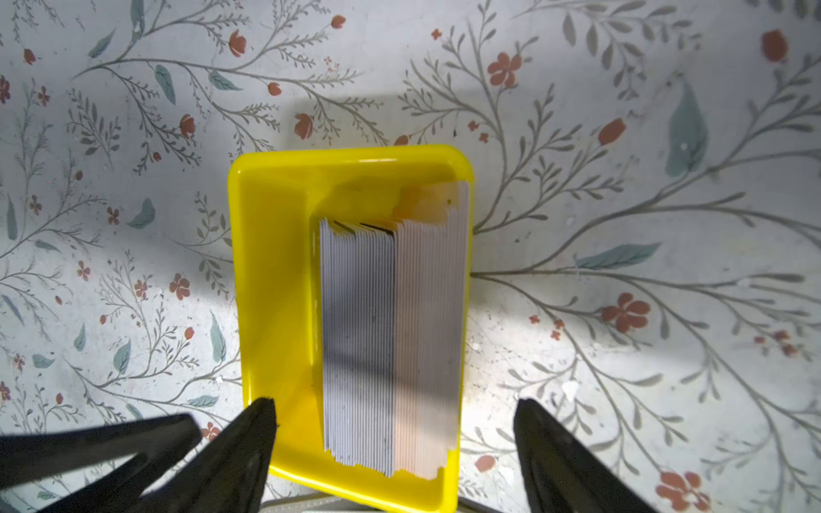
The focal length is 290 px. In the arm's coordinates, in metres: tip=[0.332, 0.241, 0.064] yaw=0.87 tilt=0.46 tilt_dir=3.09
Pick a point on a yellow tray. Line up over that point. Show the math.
Yellow tray: pixel (275, 278)
Going straight down, the gripper lands at: (401, 397)
Error right in the picture ≈ -0.064 m
Error up in the picture ≈ 0.034 m
Picture right, in the arm's axes = (cos(yaw), sin(yaw)) = (cos(0.87), sin(0.87)) = (0.645, 0.764)
Picture up, in the arm's axes = (-sin(yaw), cos(yaw)) = (-0.764, 0.645)
Move = error right × picture right + error up × picture up = -0.064 × (0.645, 0.764) + 0.034 × (-0.764, 0.645) = (-0.067, -0.027) m
Goal = tip + move = (0.332, 0.241) + (-0.067, -0.027) = (0.265, 0.214) m
Distance to move = √((-0.067)² + (-0.027)²) = 0.072 m
Lined up to begin with (within 0.02 m)? 0.072 ≥ 0.02, so no
